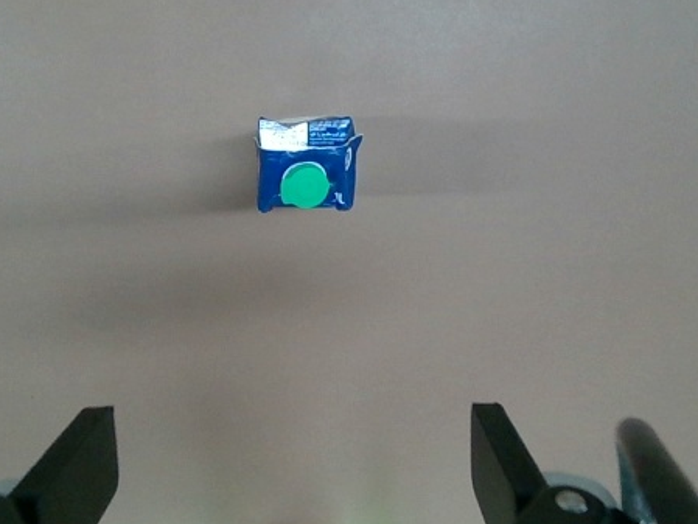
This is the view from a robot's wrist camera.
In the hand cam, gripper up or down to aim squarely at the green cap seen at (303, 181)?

up

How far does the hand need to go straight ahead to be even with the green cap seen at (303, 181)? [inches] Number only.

10.4

